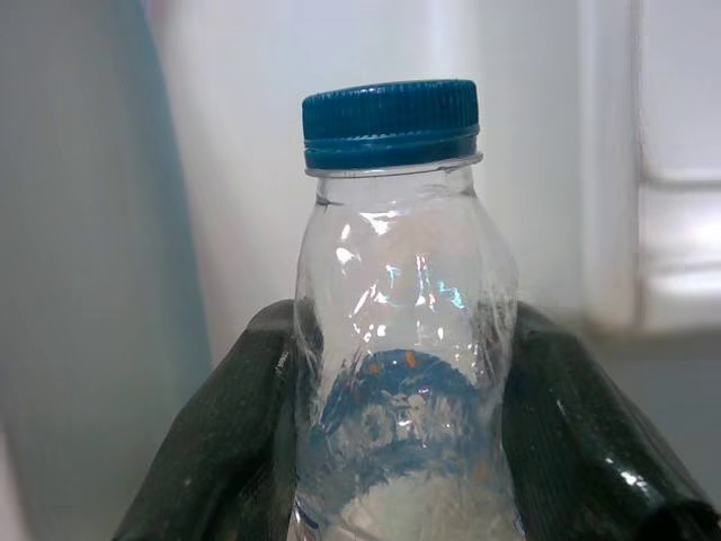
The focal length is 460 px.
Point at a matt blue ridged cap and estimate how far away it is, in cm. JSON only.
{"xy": [386, 124], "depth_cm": 6.5}
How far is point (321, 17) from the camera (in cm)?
12.7
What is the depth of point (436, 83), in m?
0.07
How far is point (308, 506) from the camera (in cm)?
7.9
